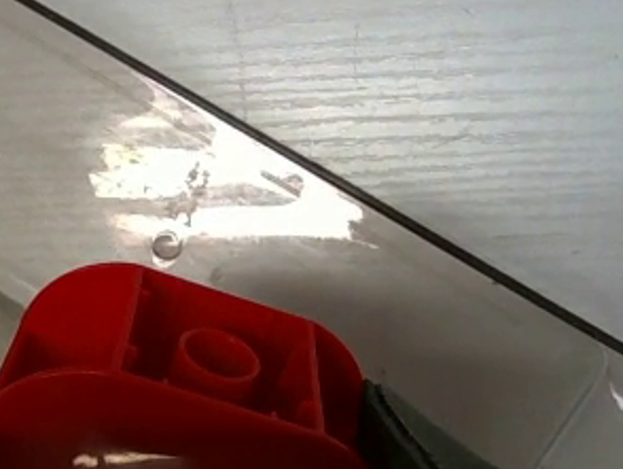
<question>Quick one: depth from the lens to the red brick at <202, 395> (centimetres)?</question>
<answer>11.3</answer>
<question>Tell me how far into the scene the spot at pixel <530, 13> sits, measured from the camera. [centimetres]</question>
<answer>21.4</answer>
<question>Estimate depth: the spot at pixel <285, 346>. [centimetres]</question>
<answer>13.9</answer>
